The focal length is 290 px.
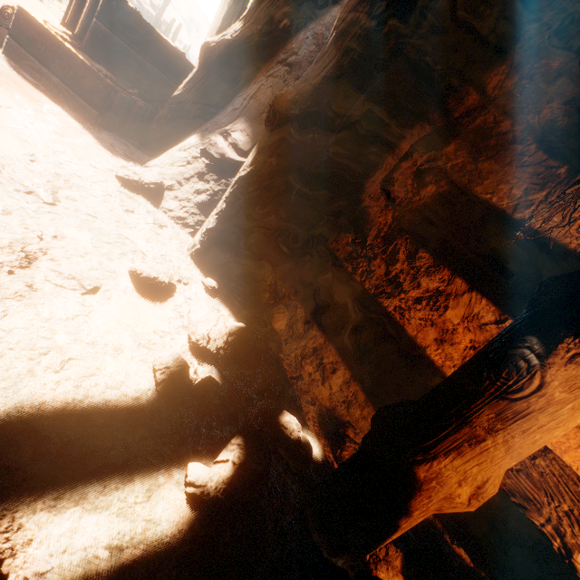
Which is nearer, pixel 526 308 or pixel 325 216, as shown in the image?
pixel 526 308

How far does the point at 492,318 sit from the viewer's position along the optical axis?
164 cm

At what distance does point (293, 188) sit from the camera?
7.00ft

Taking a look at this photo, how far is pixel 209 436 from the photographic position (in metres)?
1.30

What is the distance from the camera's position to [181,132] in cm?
333

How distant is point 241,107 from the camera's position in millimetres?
2746

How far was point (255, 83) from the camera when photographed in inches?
111

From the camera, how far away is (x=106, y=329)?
1.34 m

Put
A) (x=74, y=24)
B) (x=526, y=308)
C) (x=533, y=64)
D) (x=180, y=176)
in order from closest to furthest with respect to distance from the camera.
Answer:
(x=526, y=308)
(x=533, y=64)
(x=180, y=176)
(x=74, y=24)

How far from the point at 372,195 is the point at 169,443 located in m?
1.99

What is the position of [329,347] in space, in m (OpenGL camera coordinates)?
(0.30, -0.43, -2.17)

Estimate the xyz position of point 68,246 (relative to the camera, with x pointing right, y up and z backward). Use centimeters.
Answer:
(-118, 23, -154)

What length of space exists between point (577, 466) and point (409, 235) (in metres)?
1.54

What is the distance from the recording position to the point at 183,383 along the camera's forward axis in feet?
4.27

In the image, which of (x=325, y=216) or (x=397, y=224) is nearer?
(x=397, y=224)

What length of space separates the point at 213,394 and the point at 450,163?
1955 mm

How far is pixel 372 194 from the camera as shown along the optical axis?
7.10 feet

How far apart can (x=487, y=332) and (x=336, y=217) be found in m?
1.25

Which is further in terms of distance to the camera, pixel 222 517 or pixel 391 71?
pixel 391 71

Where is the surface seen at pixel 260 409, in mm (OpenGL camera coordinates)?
(-167, -675, -1643)

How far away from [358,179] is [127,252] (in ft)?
5.51

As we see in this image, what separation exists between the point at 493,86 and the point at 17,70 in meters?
3.97

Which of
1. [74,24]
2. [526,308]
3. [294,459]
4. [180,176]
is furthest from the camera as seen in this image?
[74,24]
